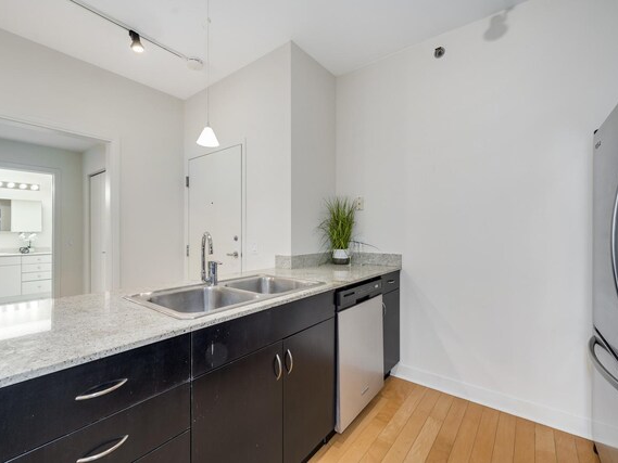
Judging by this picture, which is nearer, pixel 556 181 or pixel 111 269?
pixel 556 181

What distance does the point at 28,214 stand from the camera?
5.27 m

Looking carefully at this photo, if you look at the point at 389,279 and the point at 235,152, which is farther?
the point at 235,152

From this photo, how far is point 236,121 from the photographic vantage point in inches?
105

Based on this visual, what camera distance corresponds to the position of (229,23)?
2.05m

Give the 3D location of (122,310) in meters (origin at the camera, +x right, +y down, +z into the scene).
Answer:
(-0.71, 0.30, 1.07)

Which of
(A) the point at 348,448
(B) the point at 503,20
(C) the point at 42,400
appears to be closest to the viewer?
(C) the point at 42,400

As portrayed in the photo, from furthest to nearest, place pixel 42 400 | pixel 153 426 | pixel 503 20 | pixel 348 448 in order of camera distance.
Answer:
pixel 503 20, pixel 348 448, pixel 153 426, pixel 42 400

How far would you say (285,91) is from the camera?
2.27 meters

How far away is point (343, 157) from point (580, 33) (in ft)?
5.70

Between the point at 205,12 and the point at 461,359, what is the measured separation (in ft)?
10.2

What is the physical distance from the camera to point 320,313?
1.50 meters

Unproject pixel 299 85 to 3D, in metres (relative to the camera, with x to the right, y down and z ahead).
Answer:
(-0.08, -1.22, 2.32)

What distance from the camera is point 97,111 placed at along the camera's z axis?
2555 millimetres

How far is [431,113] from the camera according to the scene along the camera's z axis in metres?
2.23

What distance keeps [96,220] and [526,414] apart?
535 centimetres

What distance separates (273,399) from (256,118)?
7.13 ft

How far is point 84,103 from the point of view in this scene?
2.48 metres

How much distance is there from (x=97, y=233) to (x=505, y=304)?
5015mm

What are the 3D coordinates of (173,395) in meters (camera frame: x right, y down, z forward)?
(-0.43, 0.52, 0.88)

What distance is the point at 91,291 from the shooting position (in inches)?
167

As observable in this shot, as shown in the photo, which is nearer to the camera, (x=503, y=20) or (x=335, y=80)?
(x=503, y=20)

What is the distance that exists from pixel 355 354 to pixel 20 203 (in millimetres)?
6781
